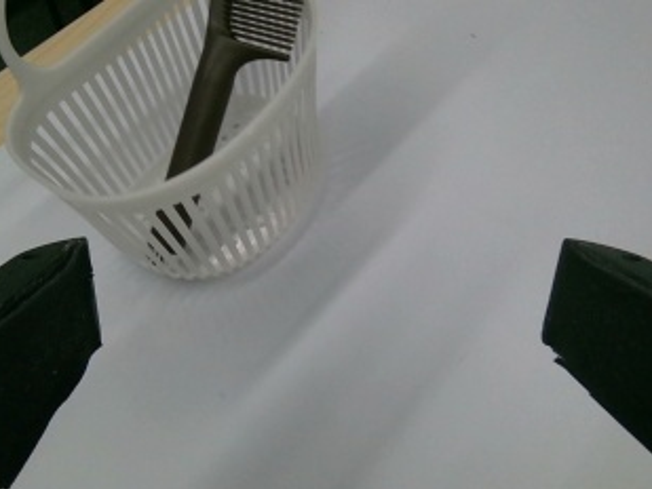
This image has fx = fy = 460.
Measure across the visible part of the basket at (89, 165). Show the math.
True size: about 12.8 cm
Edges: (7, 139), (315, 139)
Size in the image = 315 - 7 = 308 px
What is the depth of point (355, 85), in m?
0.289
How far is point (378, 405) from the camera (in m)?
0.202
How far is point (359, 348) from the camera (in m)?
0.214
